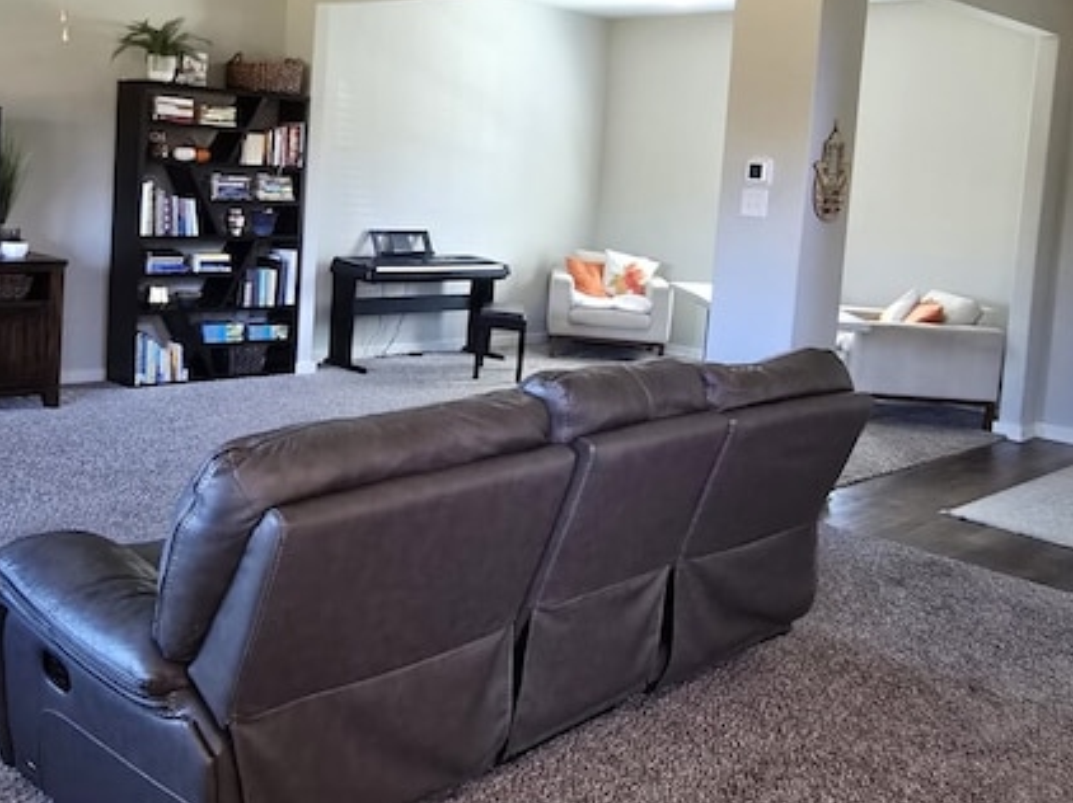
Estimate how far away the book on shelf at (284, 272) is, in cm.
714.1
